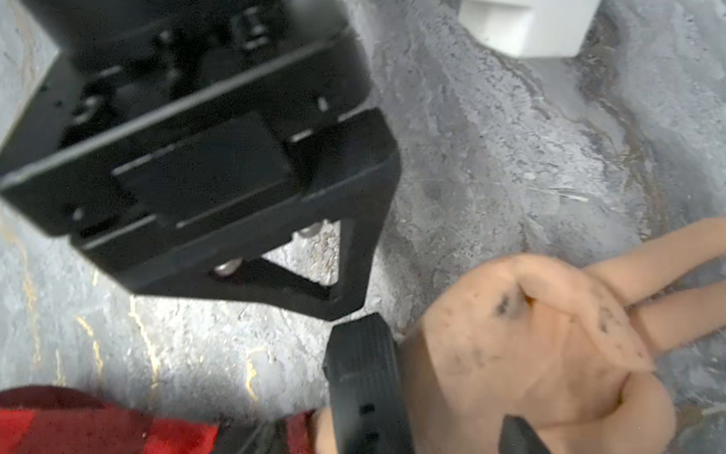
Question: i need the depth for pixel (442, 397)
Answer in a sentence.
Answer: The range from the camera to pixel (442, 397) is 5.7 inches.

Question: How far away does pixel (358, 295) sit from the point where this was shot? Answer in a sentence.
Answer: The range from the camera to pixel (358, 295) is 5.9 inches.

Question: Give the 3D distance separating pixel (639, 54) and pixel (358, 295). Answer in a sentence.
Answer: A straight line from pixel (639, 54) to pixel (358, 295) would be 7.8 inches long.

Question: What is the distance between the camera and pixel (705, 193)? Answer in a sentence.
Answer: The estimated depth of pixel (705, 193) from the camera is 8.1 inches.

